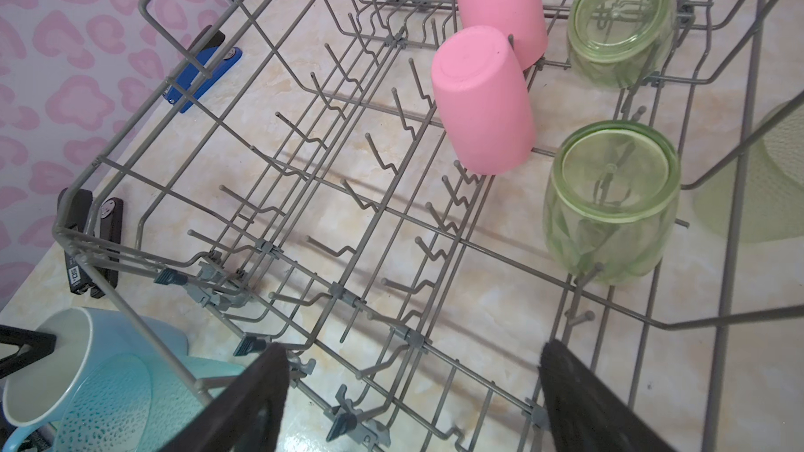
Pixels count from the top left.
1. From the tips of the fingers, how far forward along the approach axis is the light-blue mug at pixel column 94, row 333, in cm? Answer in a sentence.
Moving straight along its axis, the tool tip reaches the level of the light-blue mug at pixel column 94, row 333 after 10.3 centimeters.
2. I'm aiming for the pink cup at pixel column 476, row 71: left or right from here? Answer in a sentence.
In the photo, the pink cup at pixel column 476, row 71 is found to the right of the gripper.
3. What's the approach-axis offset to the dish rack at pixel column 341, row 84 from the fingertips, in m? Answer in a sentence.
The remaining forward travel before the fingers are even with the dish rack at pixel column 341, row 84 is 0.407 meters.
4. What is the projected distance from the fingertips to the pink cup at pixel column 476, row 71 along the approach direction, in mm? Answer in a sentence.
Looking down the gripper's axis, the fingertips are behind the pink cup at pixel column 476, row 71 by 157 millimeters.
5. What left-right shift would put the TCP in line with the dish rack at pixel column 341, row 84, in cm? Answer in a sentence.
To be in line with the dish rack at pixel column 341, row 84, the fingertips should slide 10.0 centimeters to the left.
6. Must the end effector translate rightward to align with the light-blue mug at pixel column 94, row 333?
No
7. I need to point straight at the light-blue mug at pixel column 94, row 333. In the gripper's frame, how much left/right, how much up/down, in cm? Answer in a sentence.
The gripper should go 25.0 centimeters to the left and 11.3 centimeters down.
